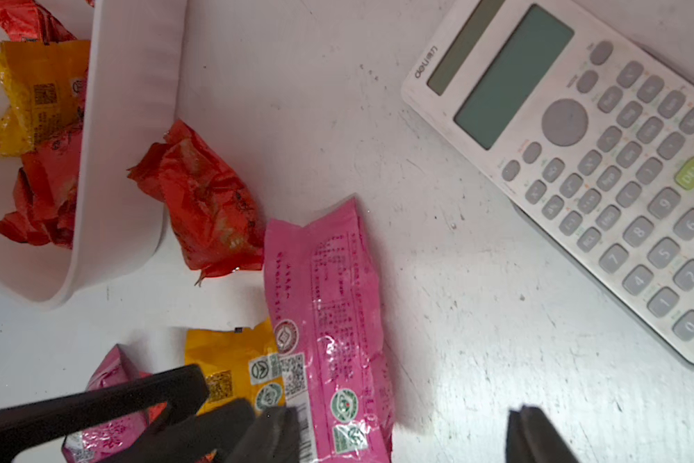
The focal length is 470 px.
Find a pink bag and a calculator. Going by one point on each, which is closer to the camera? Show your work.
Pink bag: pixel (319, 272), depth: about 23.7 cm
Calculator: pixel (681, 206), depth: about 18.2 cm
Compare the depths: 18.2 < 23.7
Closer to the camera: calculator
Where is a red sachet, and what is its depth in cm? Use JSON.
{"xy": [180, 174], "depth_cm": 27.3}
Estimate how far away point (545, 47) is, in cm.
20.3
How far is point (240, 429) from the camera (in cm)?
18.2
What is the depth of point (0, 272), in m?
0.32
